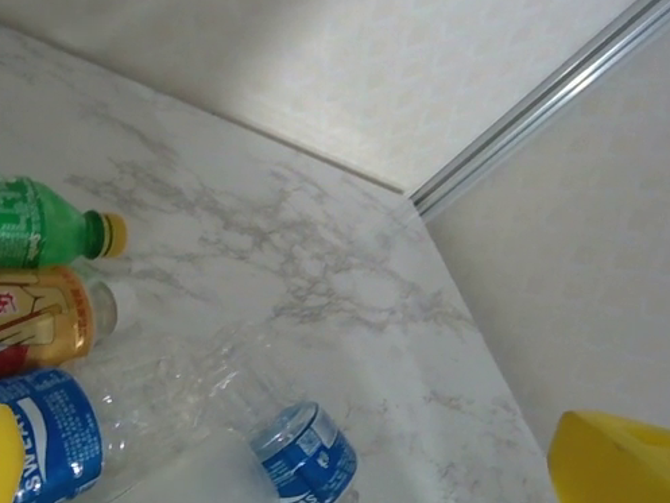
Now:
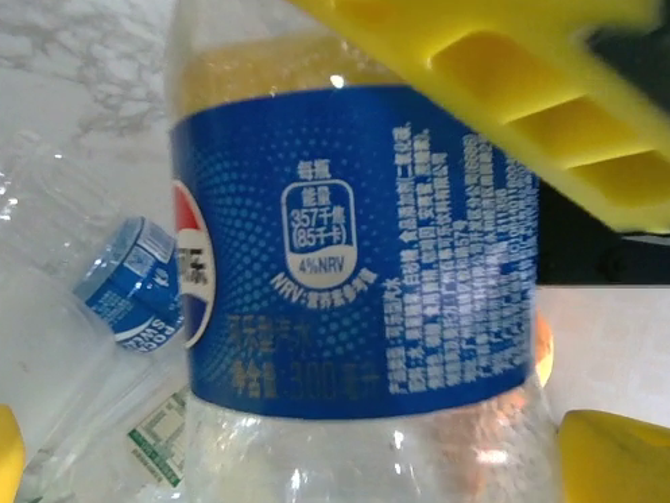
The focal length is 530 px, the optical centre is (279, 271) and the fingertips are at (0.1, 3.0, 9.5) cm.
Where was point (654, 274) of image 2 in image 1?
out of view
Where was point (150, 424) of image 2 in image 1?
out of view
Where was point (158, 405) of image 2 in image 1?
out of view
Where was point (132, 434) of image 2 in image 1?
out of view
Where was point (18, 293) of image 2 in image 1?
[216, 447]
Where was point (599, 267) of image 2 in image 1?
out of view
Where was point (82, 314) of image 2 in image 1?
[259, 475]
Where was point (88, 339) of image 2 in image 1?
[260, 497]
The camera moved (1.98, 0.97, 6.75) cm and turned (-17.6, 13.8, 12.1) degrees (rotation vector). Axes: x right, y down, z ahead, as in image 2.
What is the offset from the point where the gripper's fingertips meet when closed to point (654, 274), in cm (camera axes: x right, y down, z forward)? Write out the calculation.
Same point in image 1: out of view, so can't triangulate
Depth by eye ≈ 9.1 cm
Right of the camera = (x - centre x) · depth / focal length = (654 - 279) · 9.1 / 530 = 6.4 cm
Down from the camera = (y - centre y) · depth / focal length = (274 - 271) · 9.1 / 530 = 0.1 cm
Offset = (right, down, depth) - fingertips = (6.4, 0.1, 9.1) - (0.1, 3.0, 9.5) = (6.3, -2.9, -0.4) cm
Between the fingers? no
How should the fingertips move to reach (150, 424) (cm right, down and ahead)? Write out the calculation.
Same point in image 1: out of view, so can't triangulate
Depth by eye ≈ 22.0 cm
Right of the camera = (x - centre x) · depth / focal length = (150 - 279) · 22.0 / 530 = -5.4 cm
Down from the camera = (y - centre y) · depth / focal length = (424 - 271) · 22.0 / 530 = 6.4 cm
Offset = (right, down, depth) - fingertips = (-5.4, 6.4, 22.0) - (0.1, 3.0, 9.5) = (-5.5, 3.4, 12.5) cm
Between the fingers? no
